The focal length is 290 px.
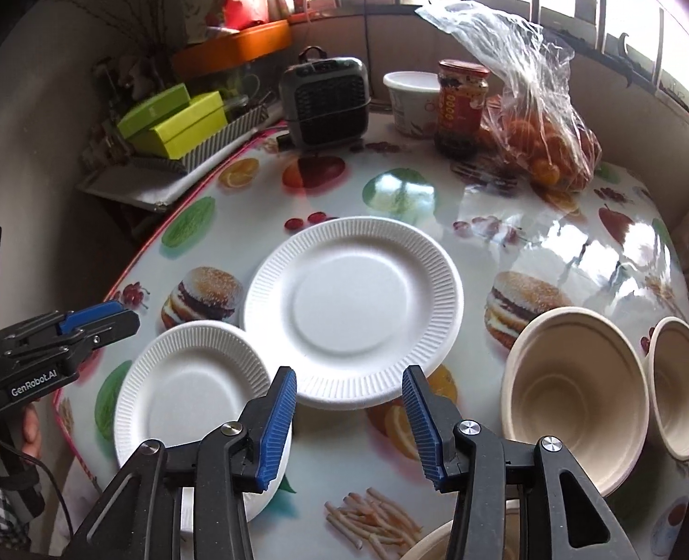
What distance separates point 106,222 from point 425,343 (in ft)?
3.85

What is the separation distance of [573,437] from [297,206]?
348 mm

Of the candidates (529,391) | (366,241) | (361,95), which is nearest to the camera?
(529,391)

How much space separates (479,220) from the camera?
273 millimetres

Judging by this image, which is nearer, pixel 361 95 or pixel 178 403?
pixel 178 403

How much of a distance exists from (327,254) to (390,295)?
7.2 centimetres

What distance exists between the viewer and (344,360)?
0.20 metres

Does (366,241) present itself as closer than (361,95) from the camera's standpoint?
Yes

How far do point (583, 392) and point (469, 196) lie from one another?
23.6 centimetres

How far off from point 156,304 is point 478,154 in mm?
452

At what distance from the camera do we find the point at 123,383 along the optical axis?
19.3 centimetres

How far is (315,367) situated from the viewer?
195 mm

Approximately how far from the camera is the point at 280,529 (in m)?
0.13

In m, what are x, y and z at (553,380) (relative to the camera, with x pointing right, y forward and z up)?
(0.157, 0.162, -0.073)

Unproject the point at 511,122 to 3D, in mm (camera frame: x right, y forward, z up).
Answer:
(225, 299, 219)

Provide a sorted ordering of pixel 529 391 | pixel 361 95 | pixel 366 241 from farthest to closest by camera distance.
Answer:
pixel 361 95, pixel 366 241, pixel 529 391

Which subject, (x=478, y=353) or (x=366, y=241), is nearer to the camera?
(x=478, y=353)

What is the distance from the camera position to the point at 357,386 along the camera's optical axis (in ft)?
0.58

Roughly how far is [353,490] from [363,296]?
14.6 cm

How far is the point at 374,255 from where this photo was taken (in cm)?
25.1

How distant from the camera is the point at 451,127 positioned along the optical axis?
31.6 centimetres

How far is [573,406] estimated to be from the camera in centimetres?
14.8

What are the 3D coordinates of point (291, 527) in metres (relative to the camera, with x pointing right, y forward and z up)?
(-0.036, 0.135, -0.163)
